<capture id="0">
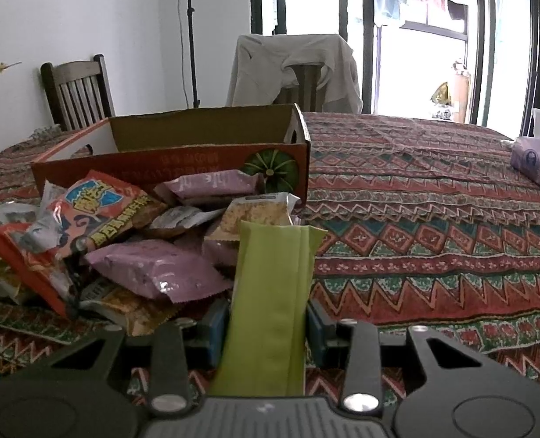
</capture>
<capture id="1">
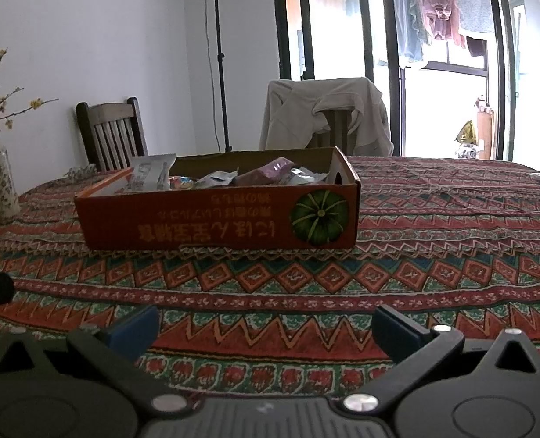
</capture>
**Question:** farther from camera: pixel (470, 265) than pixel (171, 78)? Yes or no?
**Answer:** no

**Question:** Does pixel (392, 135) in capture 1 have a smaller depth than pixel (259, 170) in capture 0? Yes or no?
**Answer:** no

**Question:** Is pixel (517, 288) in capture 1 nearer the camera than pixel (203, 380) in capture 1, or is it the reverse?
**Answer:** pixel (203, 380) in capture 1

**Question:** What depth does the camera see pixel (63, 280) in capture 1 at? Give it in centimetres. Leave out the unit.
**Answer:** 29.9

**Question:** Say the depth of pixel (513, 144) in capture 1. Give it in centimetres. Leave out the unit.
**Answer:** 195.6

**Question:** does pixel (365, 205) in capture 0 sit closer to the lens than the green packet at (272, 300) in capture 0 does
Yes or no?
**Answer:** no

